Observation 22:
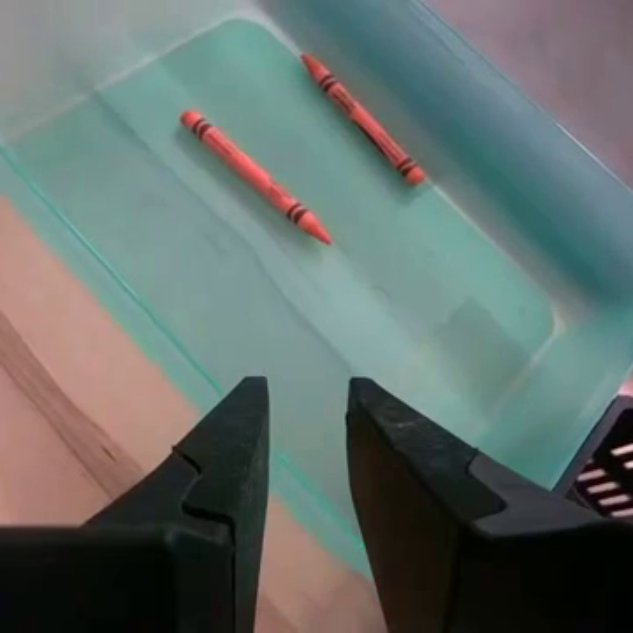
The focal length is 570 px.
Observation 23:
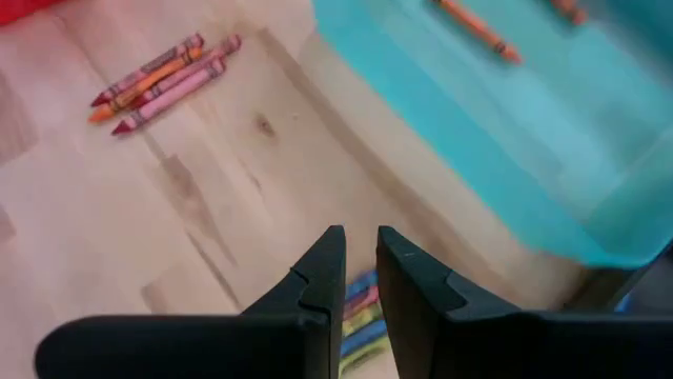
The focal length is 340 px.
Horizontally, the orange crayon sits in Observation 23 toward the left.
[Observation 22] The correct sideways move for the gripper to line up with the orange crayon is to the left.
